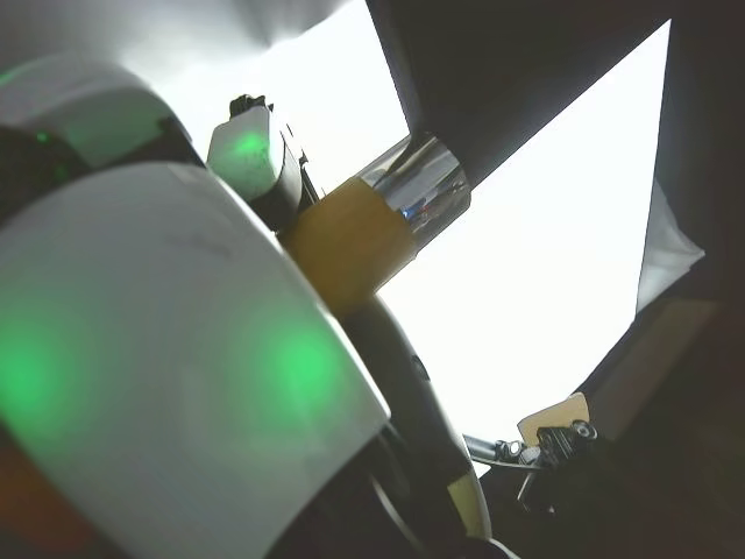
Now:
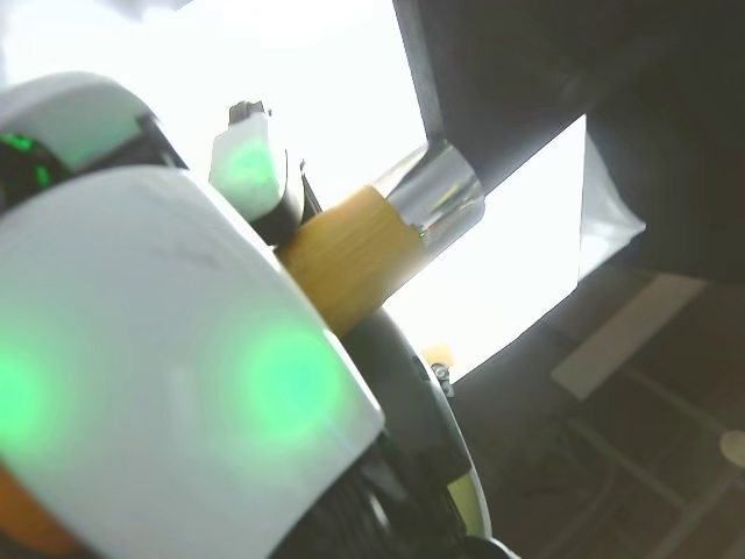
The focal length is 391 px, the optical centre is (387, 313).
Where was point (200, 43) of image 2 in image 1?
[329, 71]
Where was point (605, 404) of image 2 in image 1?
[636, 440]
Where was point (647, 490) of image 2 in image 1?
[700, 532]
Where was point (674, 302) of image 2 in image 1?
[688, 328]
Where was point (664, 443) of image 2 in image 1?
[706, 477]
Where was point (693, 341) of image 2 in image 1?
[715, 366]
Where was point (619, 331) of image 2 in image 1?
[639, 362]
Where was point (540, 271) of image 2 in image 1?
[608, 307]
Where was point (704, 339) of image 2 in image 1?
[727, 363]
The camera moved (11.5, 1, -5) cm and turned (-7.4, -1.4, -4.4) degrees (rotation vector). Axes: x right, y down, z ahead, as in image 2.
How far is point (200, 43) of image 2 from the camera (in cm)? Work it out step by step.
In image 1: (329, 71)
Lens distortion: too large to triangulate
Depth by eye ≈ 26.6 cm
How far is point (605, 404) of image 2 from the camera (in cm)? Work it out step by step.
In image 1: (636, 440)
Lens distortion: too large to triangulate
Depth by eye ≈ 197.1 cm
